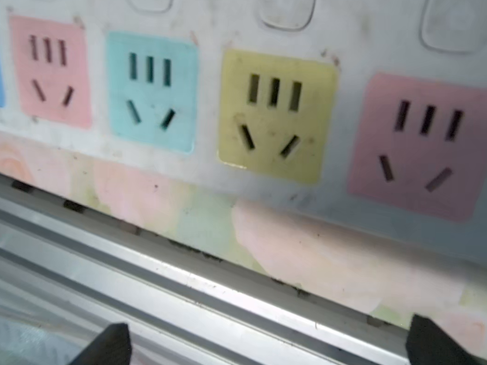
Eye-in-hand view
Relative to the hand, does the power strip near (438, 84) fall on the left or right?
right
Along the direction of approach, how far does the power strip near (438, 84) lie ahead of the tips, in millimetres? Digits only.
17
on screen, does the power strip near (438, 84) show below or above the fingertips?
above
